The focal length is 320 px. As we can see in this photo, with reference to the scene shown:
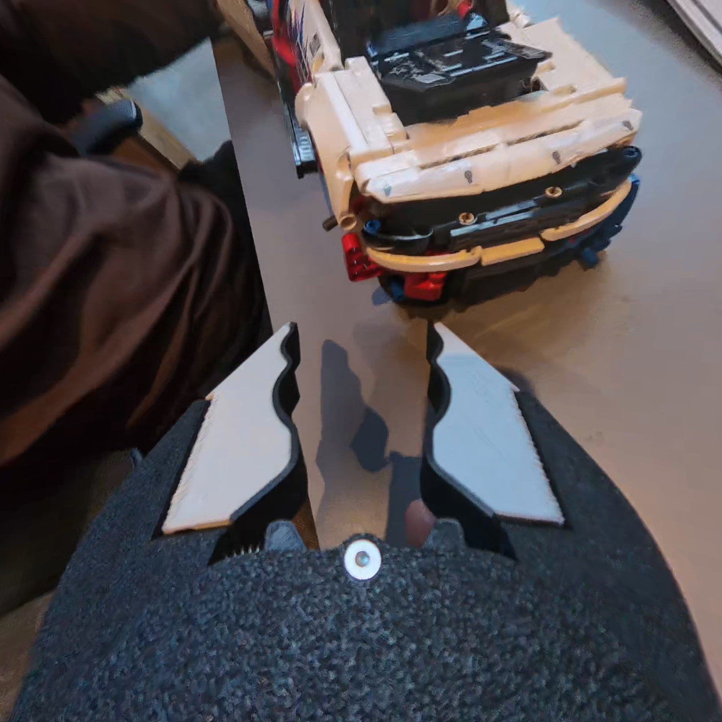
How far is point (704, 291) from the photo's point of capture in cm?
12.8

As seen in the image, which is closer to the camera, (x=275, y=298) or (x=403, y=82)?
(x=403, y=82)

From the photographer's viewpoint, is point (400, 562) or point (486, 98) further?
point (486, 98)

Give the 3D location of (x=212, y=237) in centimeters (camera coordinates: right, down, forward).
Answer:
(-14.5, -12.1, 31.1)

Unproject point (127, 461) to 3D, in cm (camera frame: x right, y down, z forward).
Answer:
(-17.4, 7.5, 24.1)

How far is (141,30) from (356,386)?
42.3 cm

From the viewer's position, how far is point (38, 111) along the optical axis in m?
0.337

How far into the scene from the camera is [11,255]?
21.0 centimetres

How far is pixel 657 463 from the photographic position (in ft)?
0.392

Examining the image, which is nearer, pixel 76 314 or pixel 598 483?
pixel 598 483

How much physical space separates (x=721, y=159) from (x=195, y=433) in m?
0.236

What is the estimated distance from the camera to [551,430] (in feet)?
0.264

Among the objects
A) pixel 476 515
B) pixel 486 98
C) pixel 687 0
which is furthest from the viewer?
pixel 687 0

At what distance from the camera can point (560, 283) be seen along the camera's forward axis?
15.0cm

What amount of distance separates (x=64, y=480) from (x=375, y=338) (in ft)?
0.837

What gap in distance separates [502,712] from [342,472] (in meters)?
0.133

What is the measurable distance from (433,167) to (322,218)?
0.134m

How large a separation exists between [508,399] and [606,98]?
113 millimetres

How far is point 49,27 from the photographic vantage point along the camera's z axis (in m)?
0.293

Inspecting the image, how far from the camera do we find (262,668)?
0.041 metres

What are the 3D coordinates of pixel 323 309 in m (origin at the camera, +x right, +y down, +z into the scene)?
(-0.023, -0.033, 0.201)

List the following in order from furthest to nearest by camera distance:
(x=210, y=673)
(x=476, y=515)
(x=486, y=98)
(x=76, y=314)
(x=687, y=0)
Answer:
(x=76, y=314)
(x=687, y=0)
(x=486, y=98)
(x=476, y=515)
(x=210, y=673)

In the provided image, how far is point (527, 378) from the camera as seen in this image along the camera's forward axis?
14.5 cm
